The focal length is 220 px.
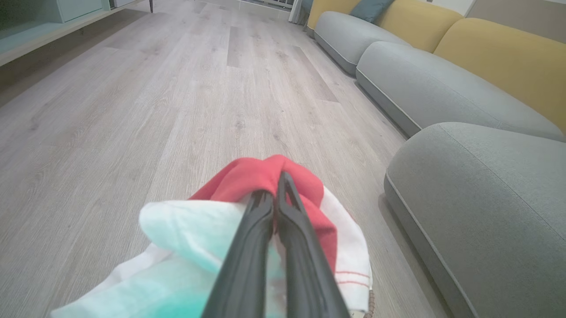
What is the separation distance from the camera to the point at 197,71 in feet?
4.280

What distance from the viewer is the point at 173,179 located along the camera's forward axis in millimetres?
670

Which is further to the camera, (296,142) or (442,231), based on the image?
(296,142)

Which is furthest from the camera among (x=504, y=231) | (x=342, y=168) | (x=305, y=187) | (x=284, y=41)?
(x=284, y=41)

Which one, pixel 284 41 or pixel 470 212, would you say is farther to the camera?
pixel 284 41

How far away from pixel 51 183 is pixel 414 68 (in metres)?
1.645

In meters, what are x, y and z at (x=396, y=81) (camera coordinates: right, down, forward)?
(0.717, -0.438, 1.320)

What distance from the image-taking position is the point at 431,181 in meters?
0.565

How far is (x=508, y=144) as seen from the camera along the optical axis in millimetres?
517

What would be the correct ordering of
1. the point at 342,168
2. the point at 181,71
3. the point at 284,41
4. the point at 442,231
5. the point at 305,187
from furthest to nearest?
1. the point at 284,41
2. the point at 181,71
3. the point at 342,168
4. the point at 442,231
5. the point at 305,187

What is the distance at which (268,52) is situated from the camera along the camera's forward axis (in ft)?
6.431

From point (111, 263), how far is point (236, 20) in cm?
303.4

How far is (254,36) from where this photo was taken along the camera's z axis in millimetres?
2309

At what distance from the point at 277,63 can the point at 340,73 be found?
0.592 metres

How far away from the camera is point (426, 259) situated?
22.65 inches

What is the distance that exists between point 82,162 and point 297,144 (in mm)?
753

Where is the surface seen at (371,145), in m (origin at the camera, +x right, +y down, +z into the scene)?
(0.462, -0.034, 1.102)

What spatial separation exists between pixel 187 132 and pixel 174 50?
3.200 ft

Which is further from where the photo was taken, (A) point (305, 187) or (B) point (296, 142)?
(B) point (296, 142)

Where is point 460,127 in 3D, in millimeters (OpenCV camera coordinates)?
(494, -67, 578)

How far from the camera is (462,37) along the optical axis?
1.541 m

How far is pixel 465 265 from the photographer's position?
0.461 m

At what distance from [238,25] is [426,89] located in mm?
2227
